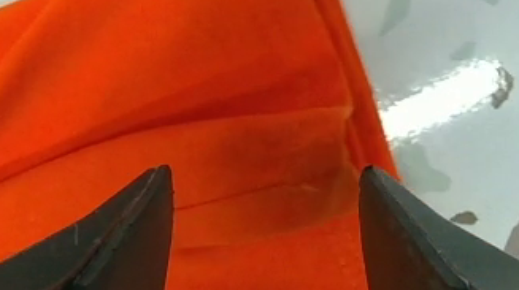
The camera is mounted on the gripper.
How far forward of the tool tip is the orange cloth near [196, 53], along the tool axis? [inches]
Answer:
2.0
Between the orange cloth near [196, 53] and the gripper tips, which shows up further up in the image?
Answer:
the orange cloth near [196, 53]
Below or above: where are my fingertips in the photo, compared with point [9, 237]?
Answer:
above
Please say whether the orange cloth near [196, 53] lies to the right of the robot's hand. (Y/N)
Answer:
N
